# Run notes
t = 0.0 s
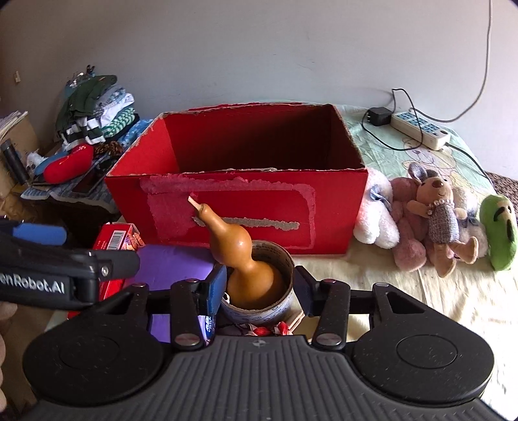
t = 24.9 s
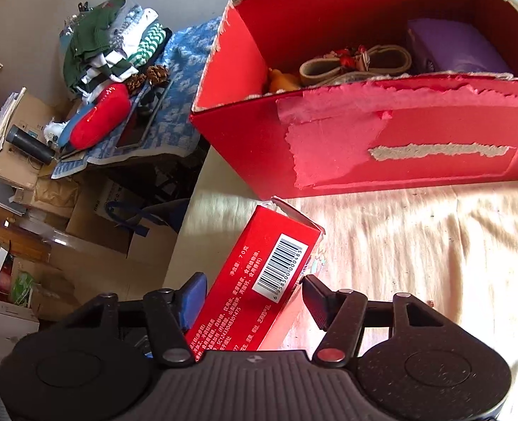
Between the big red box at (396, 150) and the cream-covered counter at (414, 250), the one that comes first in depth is the big red box.
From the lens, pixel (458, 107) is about 11 cm away.
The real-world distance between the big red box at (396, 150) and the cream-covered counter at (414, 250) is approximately 8 cm.
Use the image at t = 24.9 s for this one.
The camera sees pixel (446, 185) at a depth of 19 cm.
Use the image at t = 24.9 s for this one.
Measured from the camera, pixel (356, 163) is 18 cm away.
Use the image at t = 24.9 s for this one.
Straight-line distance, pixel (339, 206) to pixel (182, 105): 33 cm.
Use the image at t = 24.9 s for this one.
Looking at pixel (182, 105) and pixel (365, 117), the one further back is pixel (182, 105).
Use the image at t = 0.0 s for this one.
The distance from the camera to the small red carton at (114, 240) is 25 cm.
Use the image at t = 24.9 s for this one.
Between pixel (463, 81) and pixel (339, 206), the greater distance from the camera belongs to pixel (339, 206).
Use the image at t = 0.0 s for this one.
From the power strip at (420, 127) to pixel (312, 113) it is 35 cm.
